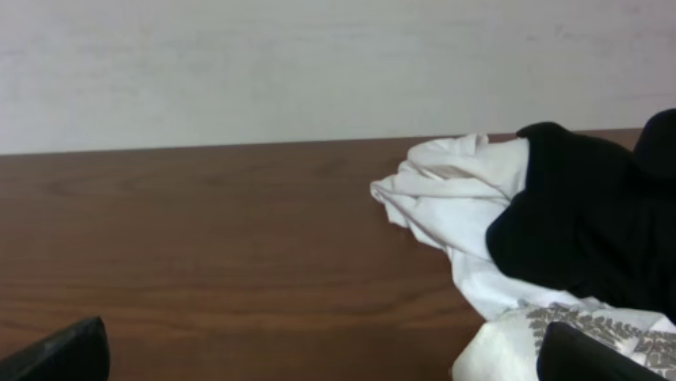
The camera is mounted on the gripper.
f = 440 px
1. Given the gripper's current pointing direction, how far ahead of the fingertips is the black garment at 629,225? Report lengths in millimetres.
213 millimetres
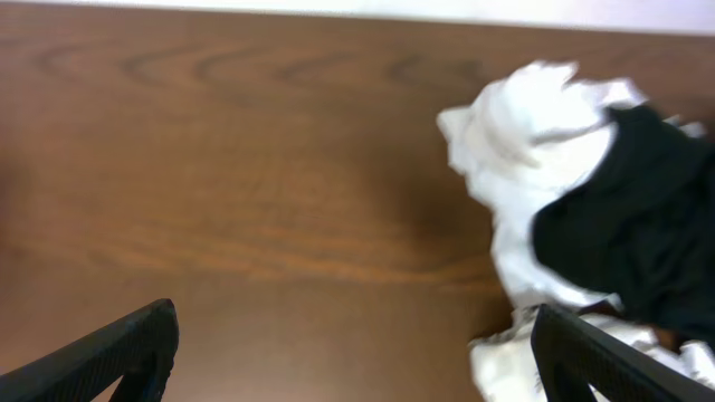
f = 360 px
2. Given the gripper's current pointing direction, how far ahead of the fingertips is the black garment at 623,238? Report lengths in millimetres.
196 millimetres
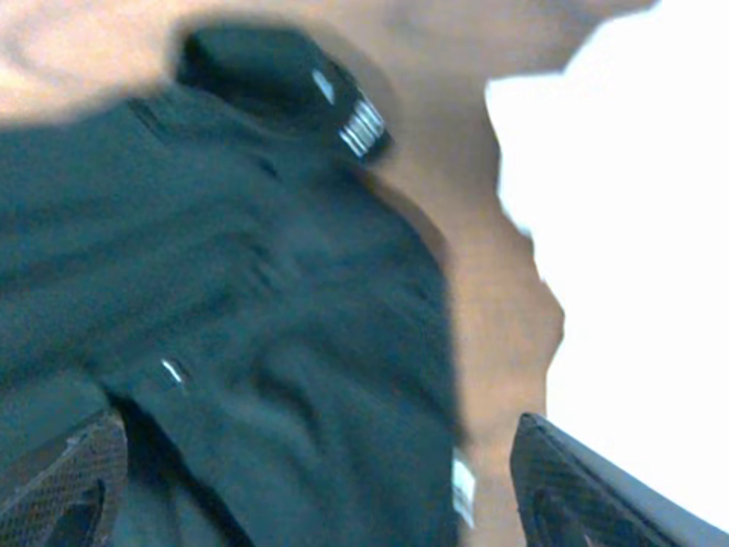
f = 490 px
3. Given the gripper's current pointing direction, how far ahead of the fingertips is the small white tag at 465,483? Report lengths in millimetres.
118 millimetres
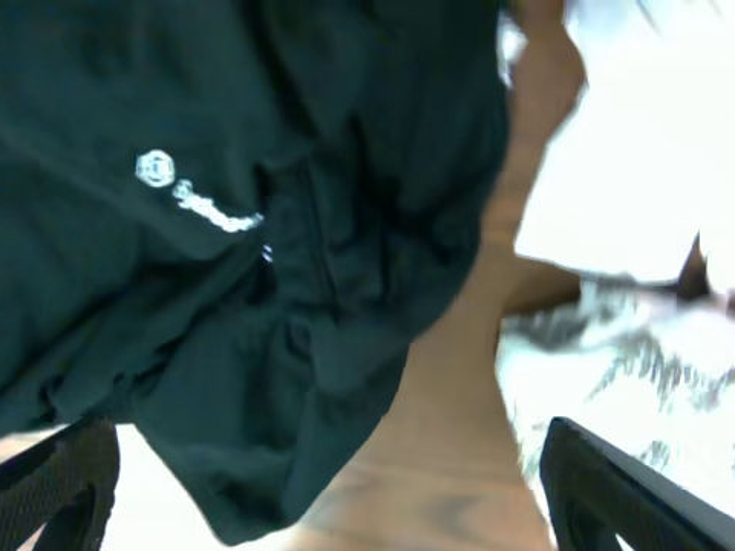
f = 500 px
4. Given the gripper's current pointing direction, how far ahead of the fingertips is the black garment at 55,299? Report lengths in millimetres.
185 millimetres
